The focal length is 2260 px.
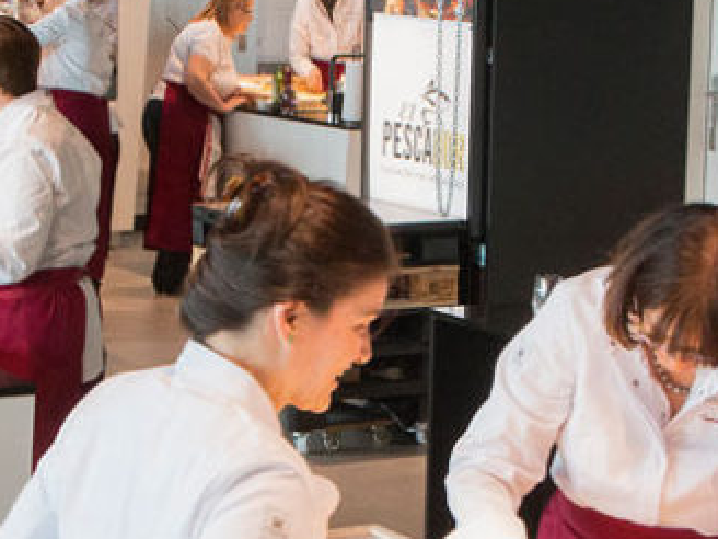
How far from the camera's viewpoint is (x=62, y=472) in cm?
255

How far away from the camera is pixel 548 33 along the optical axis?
6327mm

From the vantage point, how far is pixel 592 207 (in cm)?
649

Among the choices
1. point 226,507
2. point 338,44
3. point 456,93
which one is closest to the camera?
point 226,507

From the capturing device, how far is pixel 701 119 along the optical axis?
10.3 meters

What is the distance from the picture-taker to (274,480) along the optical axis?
2.36 m

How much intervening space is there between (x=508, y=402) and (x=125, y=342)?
20.3 ft

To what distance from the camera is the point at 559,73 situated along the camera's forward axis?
20.8 feet

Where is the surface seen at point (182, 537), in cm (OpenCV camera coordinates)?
(-19, 28, 237)

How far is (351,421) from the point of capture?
8.25 meters

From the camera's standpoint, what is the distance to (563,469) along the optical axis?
142 inches

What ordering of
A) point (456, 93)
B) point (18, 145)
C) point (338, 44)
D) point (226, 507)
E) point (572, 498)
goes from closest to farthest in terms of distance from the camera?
point (226, 507), point (572, 498), point (18, 145), point (456, 93), point (338, 44)

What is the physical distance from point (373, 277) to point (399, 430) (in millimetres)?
5779

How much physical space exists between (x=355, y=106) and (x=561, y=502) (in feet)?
21.3

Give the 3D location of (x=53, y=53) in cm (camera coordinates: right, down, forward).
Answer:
(-148, -105, 1094)

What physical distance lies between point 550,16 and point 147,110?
16.4 feet

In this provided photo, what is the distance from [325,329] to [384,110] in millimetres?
4719

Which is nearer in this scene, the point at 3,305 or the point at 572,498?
the point at 572,498

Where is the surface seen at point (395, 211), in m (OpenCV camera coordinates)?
(0.11, -0.19, 7.28)

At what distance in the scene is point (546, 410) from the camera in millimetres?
3520

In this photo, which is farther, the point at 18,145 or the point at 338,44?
the point at 338,44

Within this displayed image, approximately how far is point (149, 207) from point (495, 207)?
487 centimetres

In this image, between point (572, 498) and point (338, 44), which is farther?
point (338, 44)
